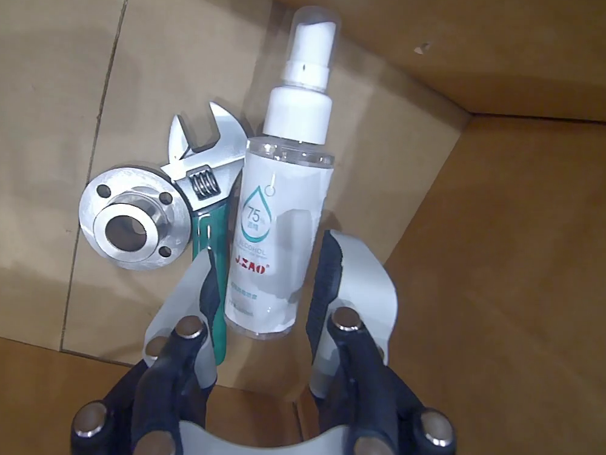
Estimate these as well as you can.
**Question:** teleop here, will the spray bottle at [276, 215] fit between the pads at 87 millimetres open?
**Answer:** yep

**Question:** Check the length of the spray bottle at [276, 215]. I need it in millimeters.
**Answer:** 145 millimetres

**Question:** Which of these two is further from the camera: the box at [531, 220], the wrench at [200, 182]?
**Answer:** the wrench

